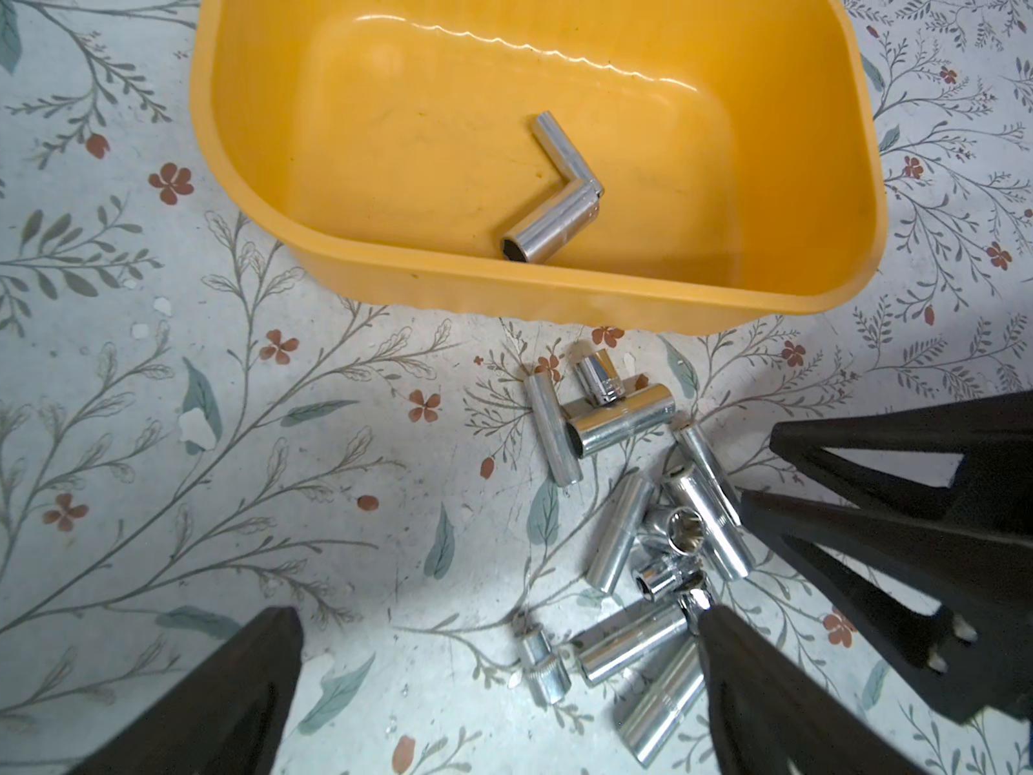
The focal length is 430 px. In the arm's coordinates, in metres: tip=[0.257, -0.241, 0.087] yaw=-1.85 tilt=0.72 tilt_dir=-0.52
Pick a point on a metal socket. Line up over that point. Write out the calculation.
Metal socket: at (609, 563)
Where the gripper would land: (469, 568)
Error right in the image ≈ 0.057 m
Error up in the image ≈ 0.001 m
Image right, in the arm's axes = (cos(yaw), sin(yaw)) = (cos(-1.85), sin(-1.85)) = (-0.276, -0.961)
Image up, in the arm's axes = (-sin(yaw), cos(yaw)) = (0.961, -0.276)
Move = error right · image right + error up · image up = 0.057 · (-0.276, -0.961) + 0.001 · (0.961, -0.276) = (-0.015, -0.055) m
Target = tip + move = (0.257, -0.241) + (-0.015, -0.055) = (0.242, -0.296) m
Distance to move = √((-0.015)² + (-0.055)²) = 0.057 m
Lined up before the move (within 0.02 m)? 0.057 ≥ 0.02, so no
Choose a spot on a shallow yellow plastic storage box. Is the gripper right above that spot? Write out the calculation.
Shallow yellow plastic storage box: at (367, 106)
Where the gripper would land: (469, 568)
Error right in the image ≈ -0.051 m
Error up in the image ≈ 0.189 m
Image right, in the arm's axes = (cos(yaw), sin(yaw)) = (cos(-1.85), sin(-1.85)) = (-0.276, -0.961)
Image up, in the arm's axes = (-sin(yaw), cos(yaw)) = (0.961, -0.276)
Move = error right · image right + error up · image up = -0.051 · (-0.276, -0.961) + 0.189 · (0.961, -0.276) = (0.196, -0.003) m
Target = tip + move = (0.257, -0.241) + (0.196, -0.003) = (0.453, -0.244) m
Distance to move = √(0.196² + (-0.003)²) = 0.196 m
Lined up (within 0.02 m)? 0.196 ≥ 0.02, so no
